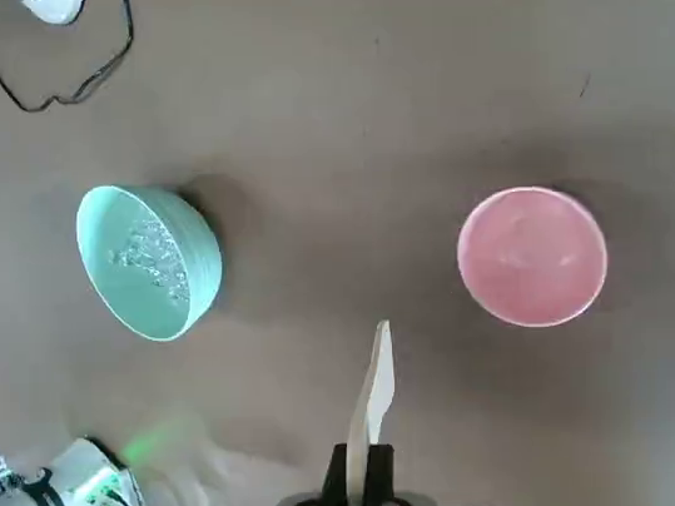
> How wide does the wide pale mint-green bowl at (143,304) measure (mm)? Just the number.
195
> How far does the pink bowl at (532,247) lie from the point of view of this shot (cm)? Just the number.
43.4
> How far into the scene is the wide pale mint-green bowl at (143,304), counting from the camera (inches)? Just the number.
25.5
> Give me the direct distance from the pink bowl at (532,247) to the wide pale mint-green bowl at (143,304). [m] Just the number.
0.511
